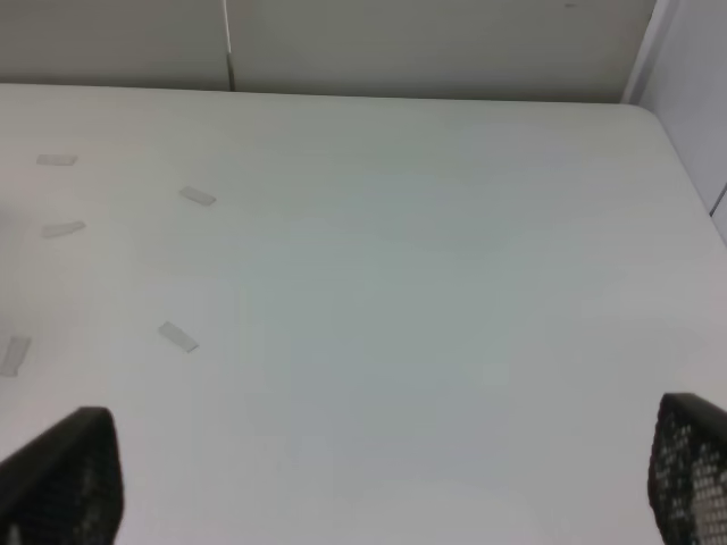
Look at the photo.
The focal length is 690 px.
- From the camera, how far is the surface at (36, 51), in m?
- About 0.677 meters from the camera.
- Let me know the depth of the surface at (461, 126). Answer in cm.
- It's about 66.5 centimeters away.
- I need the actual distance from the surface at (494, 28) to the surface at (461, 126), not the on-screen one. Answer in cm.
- That's roughly 10.5 centimeters.
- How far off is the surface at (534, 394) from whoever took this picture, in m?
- 0.456 meters or so.
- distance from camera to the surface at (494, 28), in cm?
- Looks like 68.1 centimeters.
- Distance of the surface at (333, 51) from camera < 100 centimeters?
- yes
